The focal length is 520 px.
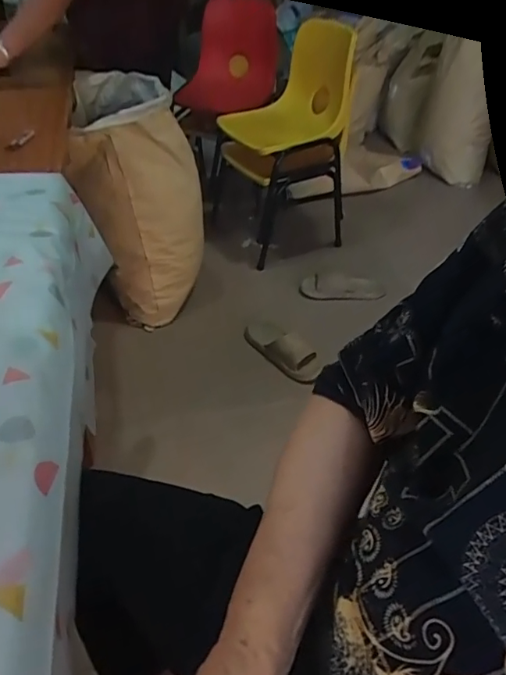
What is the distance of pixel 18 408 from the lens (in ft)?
1.601

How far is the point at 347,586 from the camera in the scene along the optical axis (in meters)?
0.313

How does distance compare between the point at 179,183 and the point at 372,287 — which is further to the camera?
the point at 372,287

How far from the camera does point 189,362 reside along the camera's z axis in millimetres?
1353

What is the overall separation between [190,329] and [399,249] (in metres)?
0.882

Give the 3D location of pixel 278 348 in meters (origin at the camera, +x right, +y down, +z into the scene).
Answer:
(0.066, 0.027, 1.344)

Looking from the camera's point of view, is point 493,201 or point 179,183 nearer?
point 179,183

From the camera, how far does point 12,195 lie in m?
0.803

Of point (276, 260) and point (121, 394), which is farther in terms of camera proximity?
point (276, 260)

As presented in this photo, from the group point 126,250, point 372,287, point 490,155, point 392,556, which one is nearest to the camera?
point 392,556

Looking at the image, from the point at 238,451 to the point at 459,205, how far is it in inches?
56.15

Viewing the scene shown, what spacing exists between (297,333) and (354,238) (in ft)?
1.883

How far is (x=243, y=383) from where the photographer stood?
1.293m

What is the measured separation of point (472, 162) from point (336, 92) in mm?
795

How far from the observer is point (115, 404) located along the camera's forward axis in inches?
47.94

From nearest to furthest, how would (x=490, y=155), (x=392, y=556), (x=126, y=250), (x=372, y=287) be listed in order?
(x=392, y=556) < (x=126, y=250) < (x=372, y=287) < (x=490, y=155)

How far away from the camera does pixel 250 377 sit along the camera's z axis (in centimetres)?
130.7

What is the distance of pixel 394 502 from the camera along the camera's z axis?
0.967 ft

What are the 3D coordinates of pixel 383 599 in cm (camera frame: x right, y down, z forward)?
(6.8, 13.7, 27.0)

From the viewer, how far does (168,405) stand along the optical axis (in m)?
1.251

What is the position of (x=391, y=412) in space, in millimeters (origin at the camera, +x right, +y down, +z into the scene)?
(93, 51, 346)

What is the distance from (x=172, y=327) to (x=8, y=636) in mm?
1135

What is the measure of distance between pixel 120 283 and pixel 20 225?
2.211 ft
